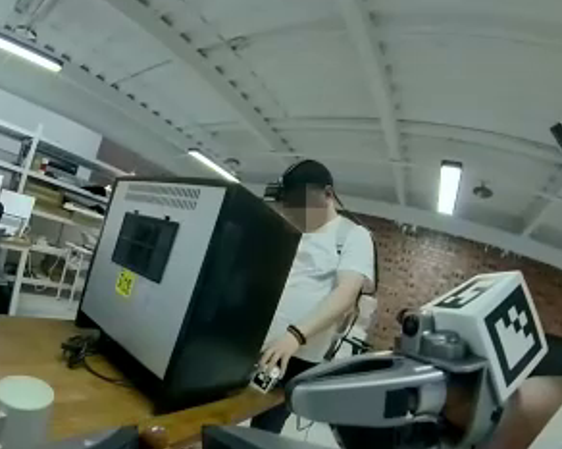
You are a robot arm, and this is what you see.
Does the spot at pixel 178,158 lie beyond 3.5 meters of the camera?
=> Yep
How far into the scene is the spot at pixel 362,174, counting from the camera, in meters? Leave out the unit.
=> 4.294
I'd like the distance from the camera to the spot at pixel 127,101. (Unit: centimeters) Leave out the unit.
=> 346.7
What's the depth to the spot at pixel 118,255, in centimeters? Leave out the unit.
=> 63.4
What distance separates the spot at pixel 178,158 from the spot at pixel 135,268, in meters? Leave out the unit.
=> 4.544
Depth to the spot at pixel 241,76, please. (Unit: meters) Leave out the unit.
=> 2.917
